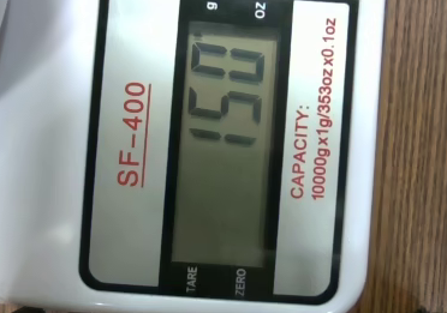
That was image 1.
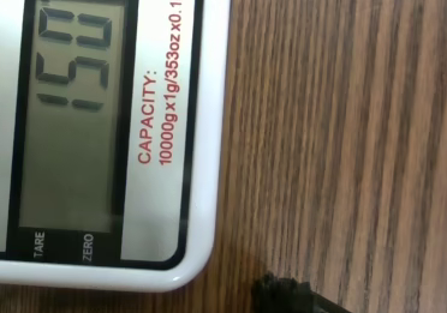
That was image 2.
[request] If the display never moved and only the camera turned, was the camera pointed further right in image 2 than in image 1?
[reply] yes
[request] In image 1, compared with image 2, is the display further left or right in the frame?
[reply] right
